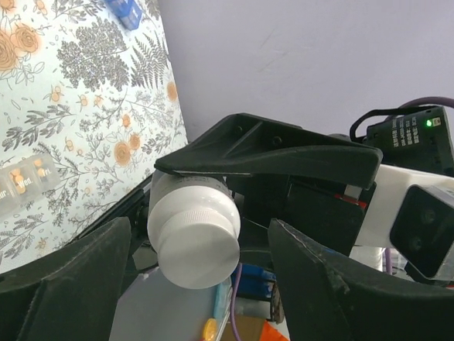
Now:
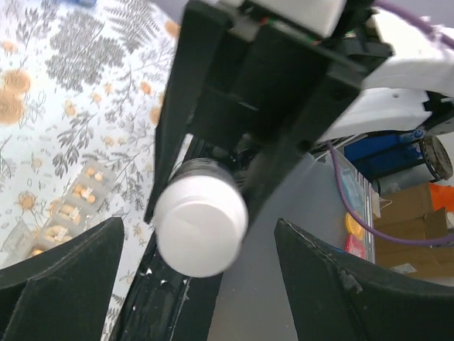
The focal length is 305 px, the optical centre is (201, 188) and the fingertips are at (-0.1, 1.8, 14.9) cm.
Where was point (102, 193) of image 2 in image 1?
[37, 190]
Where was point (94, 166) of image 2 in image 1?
[44, 159]
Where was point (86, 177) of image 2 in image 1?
[30, 166]
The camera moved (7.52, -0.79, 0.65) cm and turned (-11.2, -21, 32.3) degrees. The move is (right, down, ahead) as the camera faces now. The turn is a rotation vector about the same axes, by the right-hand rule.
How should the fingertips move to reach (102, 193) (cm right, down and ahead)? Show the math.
In image 1: (37, 190)
Lens distortion: small
Corrected for the turn = (37, 190) rotated by (11.2, 21, -32.3) degrees = (165, 184)
Shift in x = 165 − 102 = 63 px
Pixels from centre = 165 − 201 = -36 px
Depth = (focal length × move right − pixels from centre × move ahead) ÷ shift = (305 × 7.52 − (-36) × 0.65) ÷ 63 = (2293.6 − (-23.4)) ÷ 63 = 2317 ÷ 63 = 36.8 cm
Right of the camera = (x − centre x) × depth ÷ focal length = (102 − 201) × 36.8 ÷ 305 = -11.9 cm
Down from the camera = (y − centre y) × depth ÷ focal length = (193 − 188) × 36.8 ÷ 305 = 0.6 cm
Offset = (right, down, depth) − fingertips = (-11.9, 0.6, 36.8) − (-0.1, 1.8, 14.9) = (-11.8, -1.2, 21.9) cm
Between the fingers? no
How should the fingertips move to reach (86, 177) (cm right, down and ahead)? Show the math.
In image 1: (30, 166)
Lens distortion: small
Corrected for the turn = (30, 166) rotated by (11.2, 21, -32.3) degrees = (149, 170)
Shift in x = 149 − 86 = 63 px
Pixels from centre = 149 − 201 = -52 px
Depth = (focal length × move right − pixels from centre × move ahead) ÷ shift = (305 × 7.52 − (-52) × 0.65) ÷ 63 = (2293.6 − (-33.8)) ÷ 63 = 2327.4 ÷ 63 = 36.9 cm
Right of the camera ≈ -14.1 cm
Down from the camera ≈ -1.3 cm
Offset = (right, down, depth) − fingertips = (-14.1, -1.3, 36.9) − (-0.1, 1.8, 14.9) = (-14.0, -3.1, 22.0) cm
Between the fingers? no
